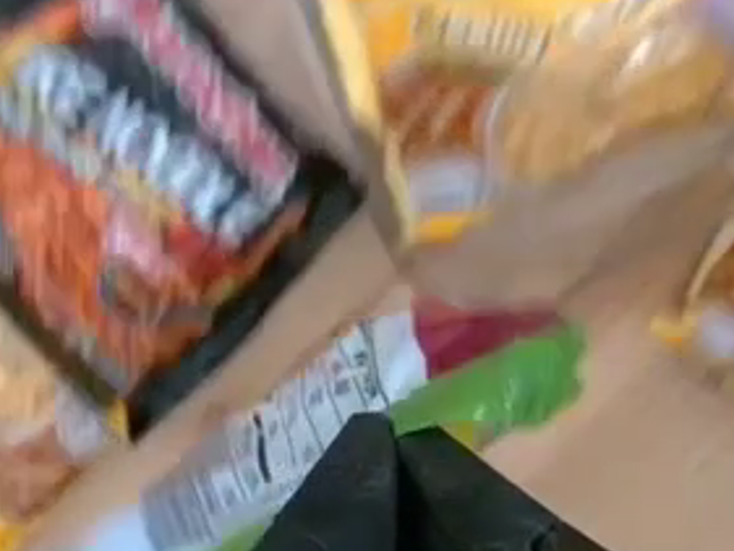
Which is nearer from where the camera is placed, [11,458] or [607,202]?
[11,458]

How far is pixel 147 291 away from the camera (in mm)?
283

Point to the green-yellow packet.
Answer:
(333,416)

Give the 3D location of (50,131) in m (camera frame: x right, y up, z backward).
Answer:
(-0.105, 0.048, -0.277)

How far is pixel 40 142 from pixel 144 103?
0.037m

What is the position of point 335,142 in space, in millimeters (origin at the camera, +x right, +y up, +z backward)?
(-12, 48, -311)

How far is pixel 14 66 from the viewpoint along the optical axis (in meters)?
0.280

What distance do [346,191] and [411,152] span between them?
0.100ft

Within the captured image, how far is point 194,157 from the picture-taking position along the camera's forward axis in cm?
28.1

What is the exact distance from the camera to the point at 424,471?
0.085 m

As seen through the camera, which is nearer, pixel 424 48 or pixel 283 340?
pixel 424 48

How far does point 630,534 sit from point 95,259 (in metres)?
0.229

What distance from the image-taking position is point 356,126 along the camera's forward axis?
290 millimetres

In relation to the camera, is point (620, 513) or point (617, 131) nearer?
point (617, 131)

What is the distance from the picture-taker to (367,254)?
1.040 feet

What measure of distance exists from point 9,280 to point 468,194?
6.25 inches

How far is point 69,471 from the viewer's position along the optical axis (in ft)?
0.965

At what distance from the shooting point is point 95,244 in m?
0.279
